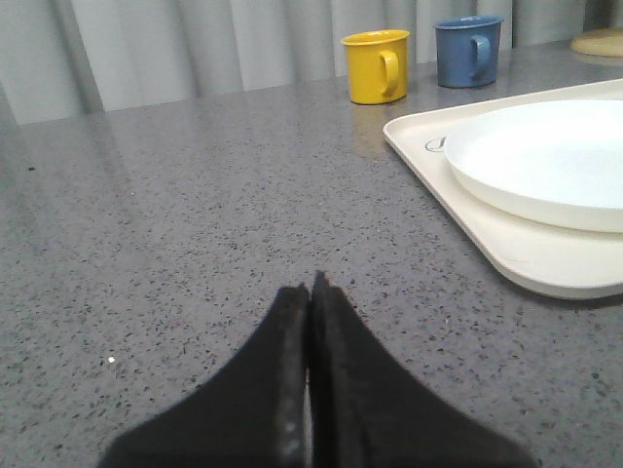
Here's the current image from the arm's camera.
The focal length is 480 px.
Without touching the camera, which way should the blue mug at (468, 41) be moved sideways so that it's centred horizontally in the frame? left
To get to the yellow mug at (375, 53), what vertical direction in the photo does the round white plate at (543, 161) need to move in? up
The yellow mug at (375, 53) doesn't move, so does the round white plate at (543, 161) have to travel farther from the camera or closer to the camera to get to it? farther
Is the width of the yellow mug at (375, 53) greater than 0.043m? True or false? true
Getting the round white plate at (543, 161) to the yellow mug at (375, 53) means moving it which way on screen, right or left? left
